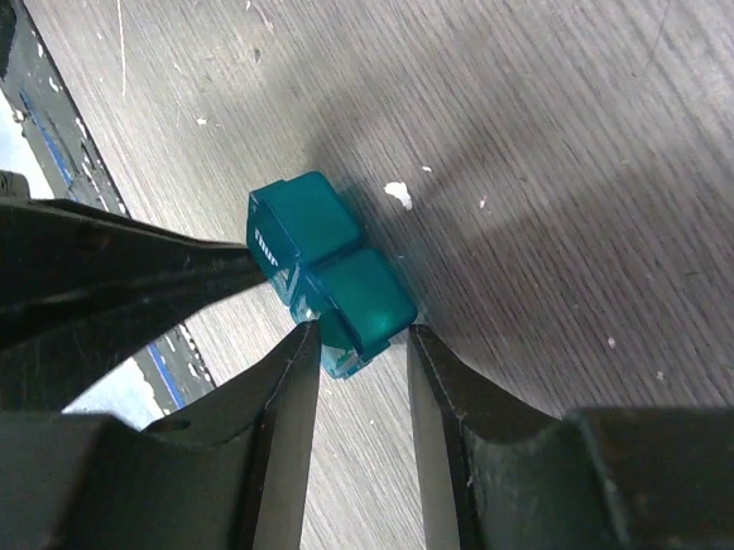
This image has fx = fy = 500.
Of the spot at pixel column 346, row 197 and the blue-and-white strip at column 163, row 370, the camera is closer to the spot at pixel column 346, row 197.
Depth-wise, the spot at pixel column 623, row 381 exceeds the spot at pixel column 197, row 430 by 4.4cm.
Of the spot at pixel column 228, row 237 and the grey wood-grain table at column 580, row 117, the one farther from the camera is the spot at pixel column 228, row 237.
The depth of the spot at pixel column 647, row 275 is 10.3cm.
